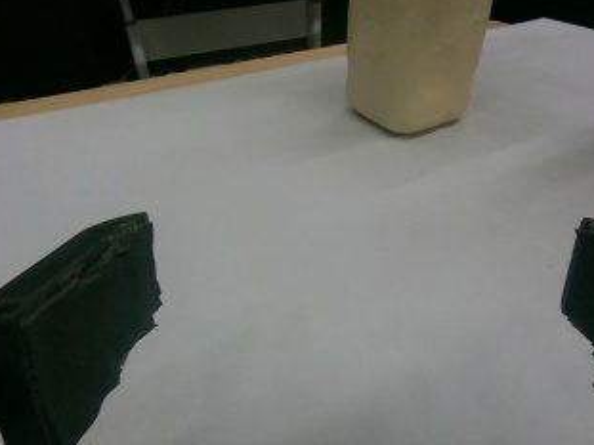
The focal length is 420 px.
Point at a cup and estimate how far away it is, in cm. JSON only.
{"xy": [413, 58], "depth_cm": 28.1}
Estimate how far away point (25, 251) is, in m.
0.22
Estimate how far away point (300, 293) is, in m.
0.20
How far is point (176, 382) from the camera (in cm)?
16.6
